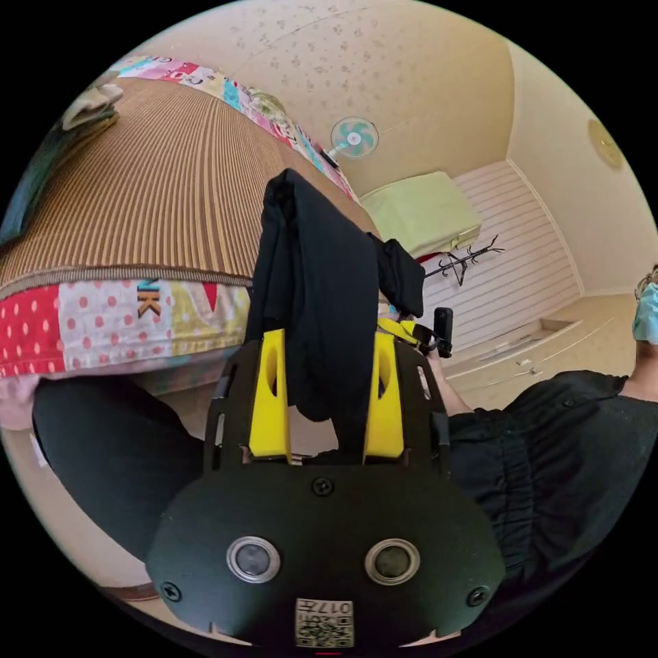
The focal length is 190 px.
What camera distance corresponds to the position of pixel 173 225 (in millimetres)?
155

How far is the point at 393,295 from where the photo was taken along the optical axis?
81.9 cm

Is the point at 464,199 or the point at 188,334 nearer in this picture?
the point at 188,334

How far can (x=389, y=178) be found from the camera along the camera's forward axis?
1.707 m

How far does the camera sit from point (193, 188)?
0.186 meters

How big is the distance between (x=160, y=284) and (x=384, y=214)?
2.356 metres

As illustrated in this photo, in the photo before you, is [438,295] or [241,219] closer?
[241,219]

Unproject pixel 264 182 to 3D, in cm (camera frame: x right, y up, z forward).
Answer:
(-15.5, 35.3, 34.7)

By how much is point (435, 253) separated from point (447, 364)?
1.414 m

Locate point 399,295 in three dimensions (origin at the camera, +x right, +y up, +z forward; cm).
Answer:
(29.9, 17.8, 80.8)

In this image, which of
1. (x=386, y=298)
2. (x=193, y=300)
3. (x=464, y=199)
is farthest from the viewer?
(x=464, y=199)

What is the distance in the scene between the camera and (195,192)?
18.7 cm

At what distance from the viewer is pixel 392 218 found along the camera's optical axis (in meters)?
1.897

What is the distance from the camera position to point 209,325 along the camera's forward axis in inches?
7.74

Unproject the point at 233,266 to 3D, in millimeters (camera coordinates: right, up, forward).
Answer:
(-125, 88, 219)

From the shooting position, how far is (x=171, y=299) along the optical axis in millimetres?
152

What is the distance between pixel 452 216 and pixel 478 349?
1.644 metres

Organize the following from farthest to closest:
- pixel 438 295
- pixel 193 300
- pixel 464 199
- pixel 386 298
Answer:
pixel 438 295, pixel 464 199, pixel 386 298, pixel 193 300

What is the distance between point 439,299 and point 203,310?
2605mm

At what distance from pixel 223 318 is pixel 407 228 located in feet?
7.364

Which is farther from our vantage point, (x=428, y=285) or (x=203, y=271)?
(x=428, y=285)

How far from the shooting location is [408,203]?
1783mm

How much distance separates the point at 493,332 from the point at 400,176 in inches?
86.74
